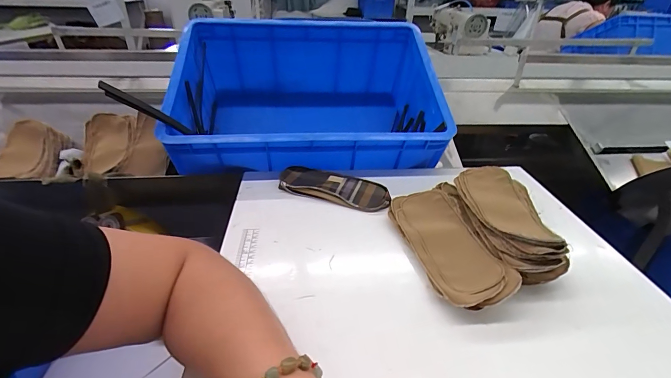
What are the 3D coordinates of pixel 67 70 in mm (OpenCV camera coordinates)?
(-681, -301, 862)

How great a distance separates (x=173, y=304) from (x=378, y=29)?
711 millimetres

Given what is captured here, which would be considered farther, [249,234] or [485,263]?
[249,234]

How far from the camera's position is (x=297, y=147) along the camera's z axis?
1.975ft

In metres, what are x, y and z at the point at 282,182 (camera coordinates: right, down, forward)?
(-0.090, -0.011, 0.569)

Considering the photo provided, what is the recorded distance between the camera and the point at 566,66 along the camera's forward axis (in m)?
0.99

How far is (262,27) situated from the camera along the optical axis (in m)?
0.74

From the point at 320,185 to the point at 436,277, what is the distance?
24.2 centimetres

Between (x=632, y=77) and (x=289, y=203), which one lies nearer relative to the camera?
(x=289, y=203)

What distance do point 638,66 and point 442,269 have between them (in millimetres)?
1126

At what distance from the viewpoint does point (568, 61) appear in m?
1.02

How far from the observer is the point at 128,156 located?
0.69 metres

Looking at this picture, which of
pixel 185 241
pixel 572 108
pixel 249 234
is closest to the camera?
pixel 185 241

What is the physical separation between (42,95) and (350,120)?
77.5 centimetres

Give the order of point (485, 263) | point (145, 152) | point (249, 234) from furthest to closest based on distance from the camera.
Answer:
point (145, 152), point (249, 234), point (485, 263)

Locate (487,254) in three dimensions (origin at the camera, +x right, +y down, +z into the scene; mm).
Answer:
(186, 80, 415)

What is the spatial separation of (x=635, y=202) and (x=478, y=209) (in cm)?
94.8

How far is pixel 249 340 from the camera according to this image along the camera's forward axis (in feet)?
0.86

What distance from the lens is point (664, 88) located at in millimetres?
995

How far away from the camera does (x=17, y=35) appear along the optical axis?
6.268 feet

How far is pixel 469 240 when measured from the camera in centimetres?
44.2

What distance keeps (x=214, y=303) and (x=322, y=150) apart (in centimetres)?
37.7

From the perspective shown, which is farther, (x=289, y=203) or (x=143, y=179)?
(x=143, y=179)
